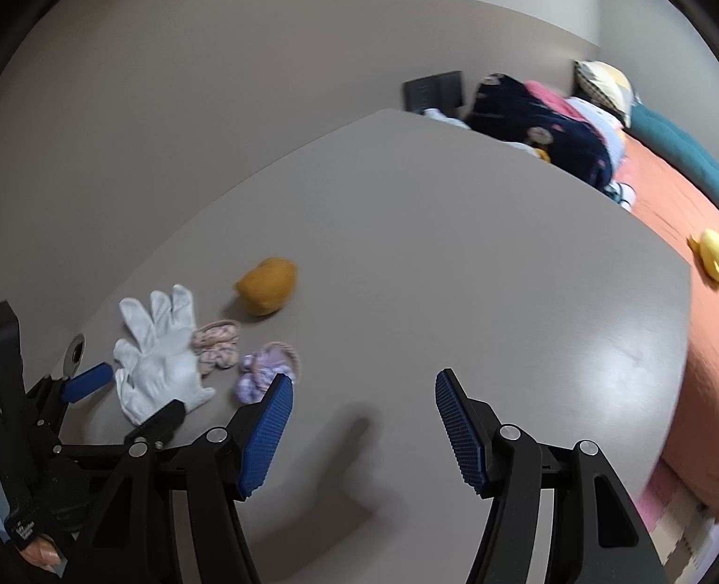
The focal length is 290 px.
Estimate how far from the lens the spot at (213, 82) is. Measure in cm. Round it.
23 centimetres.

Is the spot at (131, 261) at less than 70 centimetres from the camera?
Yes.

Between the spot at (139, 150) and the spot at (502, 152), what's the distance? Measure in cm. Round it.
42 centimetres.

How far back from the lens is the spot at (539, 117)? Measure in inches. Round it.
15 inches.

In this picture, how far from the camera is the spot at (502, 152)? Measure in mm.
289 millimetres.

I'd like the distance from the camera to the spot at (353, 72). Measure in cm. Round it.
33 centimetres.

